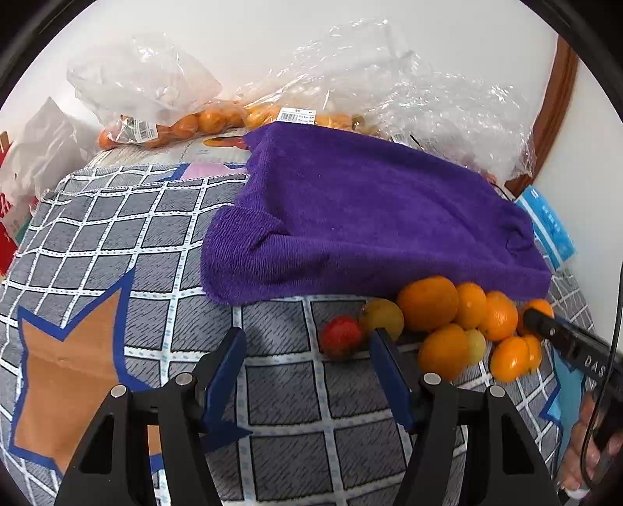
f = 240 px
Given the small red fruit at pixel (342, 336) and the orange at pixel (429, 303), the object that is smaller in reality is the small red fruit.
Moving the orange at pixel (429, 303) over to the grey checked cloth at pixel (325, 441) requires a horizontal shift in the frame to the left.
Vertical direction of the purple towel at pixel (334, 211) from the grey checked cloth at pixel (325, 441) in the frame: up
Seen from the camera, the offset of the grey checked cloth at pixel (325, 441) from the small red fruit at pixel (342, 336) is 1 centimeter to the left, 5 centimeters down and 2 centimeters back.
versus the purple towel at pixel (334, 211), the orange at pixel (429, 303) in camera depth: closer
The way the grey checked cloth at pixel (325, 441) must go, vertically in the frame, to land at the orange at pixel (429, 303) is up.
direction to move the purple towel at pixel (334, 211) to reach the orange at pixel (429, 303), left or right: right
